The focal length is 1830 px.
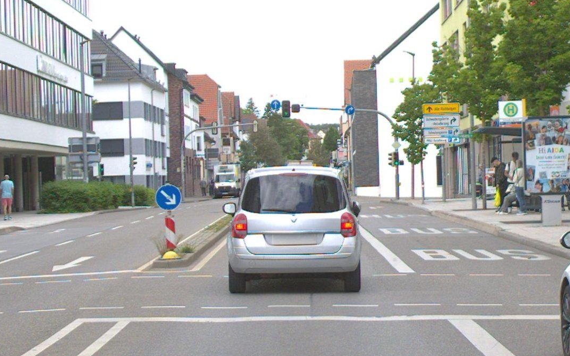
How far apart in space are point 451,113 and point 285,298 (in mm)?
57986

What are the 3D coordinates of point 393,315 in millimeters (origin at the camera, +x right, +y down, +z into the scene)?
(1151, 1449, 19387)

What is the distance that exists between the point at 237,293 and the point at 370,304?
266 cm

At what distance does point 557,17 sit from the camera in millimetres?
44910

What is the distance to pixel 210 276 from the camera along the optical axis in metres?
26.4

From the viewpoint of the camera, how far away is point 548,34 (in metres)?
45.2

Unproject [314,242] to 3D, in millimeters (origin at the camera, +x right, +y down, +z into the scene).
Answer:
(353, 756, 21638)

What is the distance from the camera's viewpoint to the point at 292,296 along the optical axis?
22.3 meters

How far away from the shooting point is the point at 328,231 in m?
21.8

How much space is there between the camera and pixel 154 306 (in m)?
20.8

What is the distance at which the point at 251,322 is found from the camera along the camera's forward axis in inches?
727

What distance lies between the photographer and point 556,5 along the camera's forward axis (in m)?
45.4

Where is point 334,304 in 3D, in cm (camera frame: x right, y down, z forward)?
(56, 143, 2075)

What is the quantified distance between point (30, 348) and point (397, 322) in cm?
420

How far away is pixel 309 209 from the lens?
2184cm
